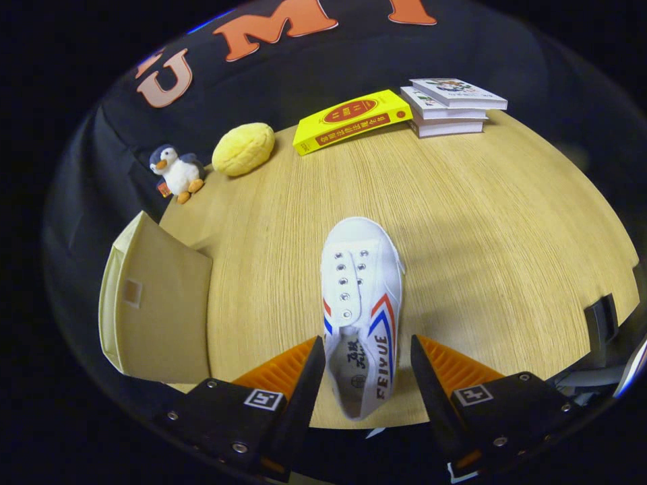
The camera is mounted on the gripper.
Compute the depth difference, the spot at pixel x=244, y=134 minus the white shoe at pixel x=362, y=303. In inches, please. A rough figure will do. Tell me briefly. It's 10 inches farther away.
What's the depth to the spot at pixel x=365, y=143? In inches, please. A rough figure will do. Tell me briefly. Approximately 16 inches.
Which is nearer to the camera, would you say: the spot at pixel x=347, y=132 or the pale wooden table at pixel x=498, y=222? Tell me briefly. It's the pale wooden table at pixel x=498, y=222.
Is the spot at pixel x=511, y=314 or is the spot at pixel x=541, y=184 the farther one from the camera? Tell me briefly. The spot at pixel x=541, y=184 is farther.
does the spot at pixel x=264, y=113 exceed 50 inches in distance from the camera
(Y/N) N
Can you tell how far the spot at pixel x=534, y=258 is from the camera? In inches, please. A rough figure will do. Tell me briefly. I'd estimate 7 inches.
